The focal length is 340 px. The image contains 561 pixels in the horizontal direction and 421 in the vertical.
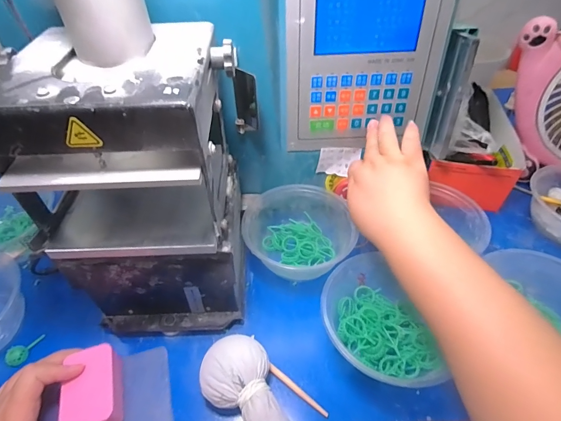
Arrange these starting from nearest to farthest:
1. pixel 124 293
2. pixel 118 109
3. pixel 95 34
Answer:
pixel 118 109 < pixel 95 34 < pixel 124 293

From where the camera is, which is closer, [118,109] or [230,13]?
[118,109]

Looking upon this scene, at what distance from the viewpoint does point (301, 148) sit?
0.422 metres

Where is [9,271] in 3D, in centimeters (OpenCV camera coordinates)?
(-33.8, 7.6, 41.5)

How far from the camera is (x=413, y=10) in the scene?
34.4 cm

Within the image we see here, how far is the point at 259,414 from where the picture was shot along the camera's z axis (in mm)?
284

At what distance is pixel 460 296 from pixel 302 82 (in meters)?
0.260

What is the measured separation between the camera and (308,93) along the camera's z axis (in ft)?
1.257

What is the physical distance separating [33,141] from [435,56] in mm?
372

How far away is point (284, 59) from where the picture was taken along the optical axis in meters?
0.363

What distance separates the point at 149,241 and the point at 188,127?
114 millimetres

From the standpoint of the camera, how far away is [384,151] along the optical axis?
34.8 centimetres

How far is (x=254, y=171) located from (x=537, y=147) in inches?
16.01

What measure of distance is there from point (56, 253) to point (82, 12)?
0.176 metres

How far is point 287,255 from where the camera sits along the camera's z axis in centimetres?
43.1

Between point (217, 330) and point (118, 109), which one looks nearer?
point (118, 109)

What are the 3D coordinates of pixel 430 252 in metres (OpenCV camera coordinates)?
(0.115, 0.032, 0.267)

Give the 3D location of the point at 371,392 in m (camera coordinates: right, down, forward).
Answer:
(0.087, 0.176, 0.329)

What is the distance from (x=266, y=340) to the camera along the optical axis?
0.366 metres

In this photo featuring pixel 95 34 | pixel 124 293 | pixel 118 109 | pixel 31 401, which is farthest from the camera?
pixel 124 293

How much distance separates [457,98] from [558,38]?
172 millimetres

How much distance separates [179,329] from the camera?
36.8 centimetres

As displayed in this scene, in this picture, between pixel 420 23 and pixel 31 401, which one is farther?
pixel 420 23
